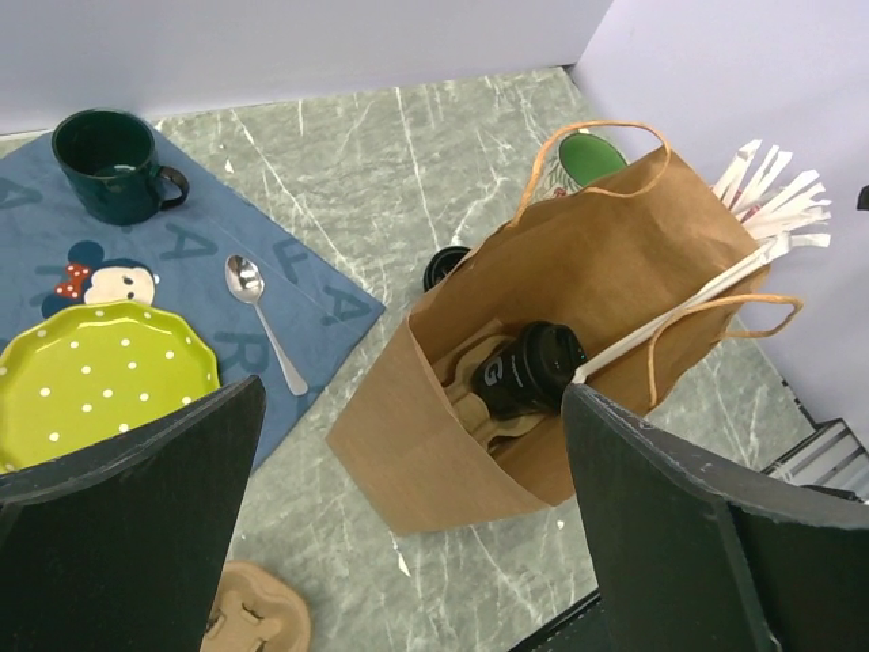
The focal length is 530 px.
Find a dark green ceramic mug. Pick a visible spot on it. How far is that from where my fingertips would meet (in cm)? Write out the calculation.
Where the fingertips would meet: pixel (411, 392), depth ≈ 14.9 cm
Dark green ceramic mug: pixel (109, 163), depth ≈ 57.6 cm
Forward = object depth - fingertip depth = 57.6 - 14.9 = 42.7 cm
Right of the fingertips ≈ -34.8 cm
Down from the fingertips ≈ -19.9 cm
Total distance = sqrt(forward^2 + right^2 + down^2) = sqrt(42.7^2 + (-34.8)^2 + (-19.9)^2) = 58.6 cm
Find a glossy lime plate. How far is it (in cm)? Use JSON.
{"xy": [95, 387], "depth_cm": 49.1}
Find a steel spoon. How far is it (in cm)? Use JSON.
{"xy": [246, 280], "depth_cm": 57.7}
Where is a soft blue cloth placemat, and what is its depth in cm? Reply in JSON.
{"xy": [319, 292], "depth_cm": 60.7}
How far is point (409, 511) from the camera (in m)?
0.436
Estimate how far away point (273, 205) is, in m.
0.640
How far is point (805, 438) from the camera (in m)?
0.727
